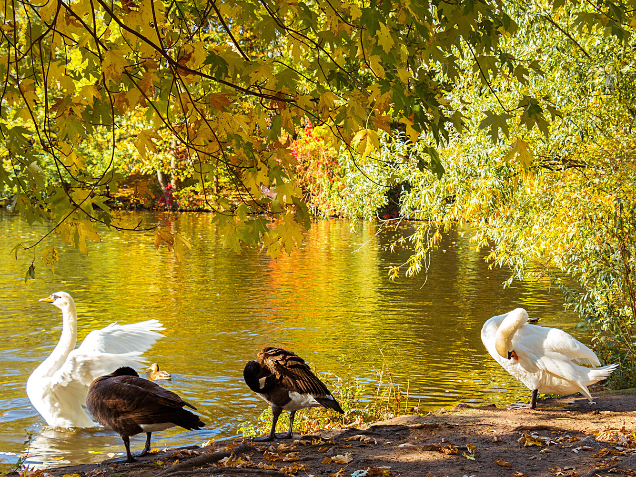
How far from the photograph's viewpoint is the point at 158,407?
5.77m

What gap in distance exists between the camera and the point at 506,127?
3731 millimetres

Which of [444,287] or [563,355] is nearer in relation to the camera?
[563,355]

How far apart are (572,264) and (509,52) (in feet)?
11.5

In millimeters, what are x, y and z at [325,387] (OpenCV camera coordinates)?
(71, 1432, 6229)

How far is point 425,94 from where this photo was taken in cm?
389

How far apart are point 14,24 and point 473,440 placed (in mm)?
4891

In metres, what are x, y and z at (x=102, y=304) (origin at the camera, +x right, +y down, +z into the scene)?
(-5.06, 1.55, 15.43)

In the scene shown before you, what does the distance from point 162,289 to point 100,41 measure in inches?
563

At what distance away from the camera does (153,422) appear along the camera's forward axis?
582 centimetres

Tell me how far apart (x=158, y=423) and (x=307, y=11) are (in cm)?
380

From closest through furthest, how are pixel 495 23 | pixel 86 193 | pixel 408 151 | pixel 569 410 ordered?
pixel 86 193
pixel 495 23
pixel 569 410
pixel 408 151

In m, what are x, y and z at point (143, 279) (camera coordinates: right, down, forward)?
(-5.18, 1.20, 19.38)

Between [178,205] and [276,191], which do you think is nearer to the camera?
[276,191]

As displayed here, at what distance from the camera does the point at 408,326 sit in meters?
13.6

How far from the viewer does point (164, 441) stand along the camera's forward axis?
24.1 ft

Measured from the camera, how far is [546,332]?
7.32 meters

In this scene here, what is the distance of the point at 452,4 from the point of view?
368 cm

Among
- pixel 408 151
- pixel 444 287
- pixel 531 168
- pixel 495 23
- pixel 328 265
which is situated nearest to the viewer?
pixel 495 23

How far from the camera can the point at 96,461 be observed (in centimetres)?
681

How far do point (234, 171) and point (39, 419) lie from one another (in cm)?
568

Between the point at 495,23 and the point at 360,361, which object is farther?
the point at 360,361

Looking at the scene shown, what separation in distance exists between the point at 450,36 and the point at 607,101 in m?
6.53
